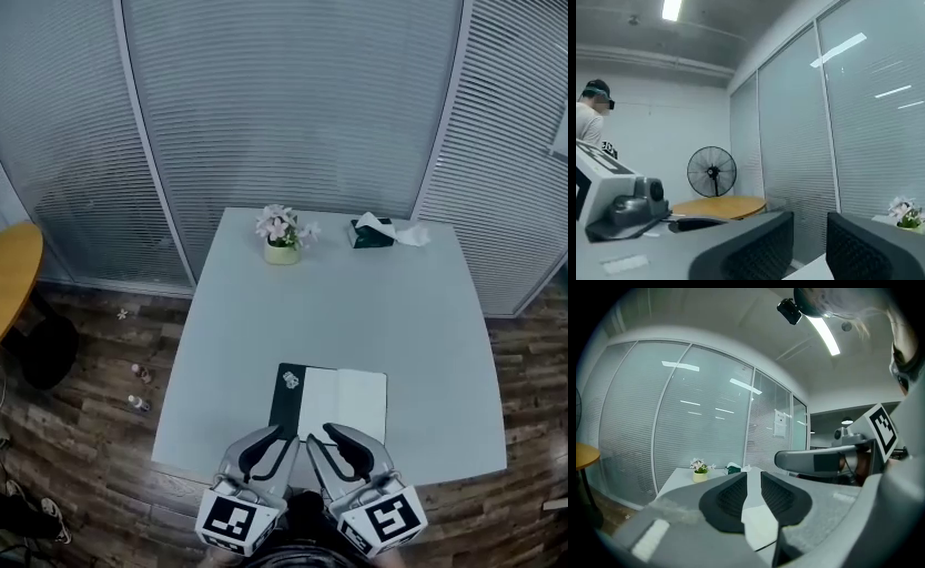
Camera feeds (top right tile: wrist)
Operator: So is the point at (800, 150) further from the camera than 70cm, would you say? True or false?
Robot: true
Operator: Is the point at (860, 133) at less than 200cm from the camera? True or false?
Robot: true
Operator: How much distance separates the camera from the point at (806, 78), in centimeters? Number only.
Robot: 130.1
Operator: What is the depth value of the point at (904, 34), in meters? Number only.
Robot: 0.561
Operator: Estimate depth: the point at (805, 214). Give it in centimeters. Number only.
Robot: 133.4
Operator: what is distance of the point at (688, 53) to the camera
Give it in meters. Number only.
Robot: 2.882
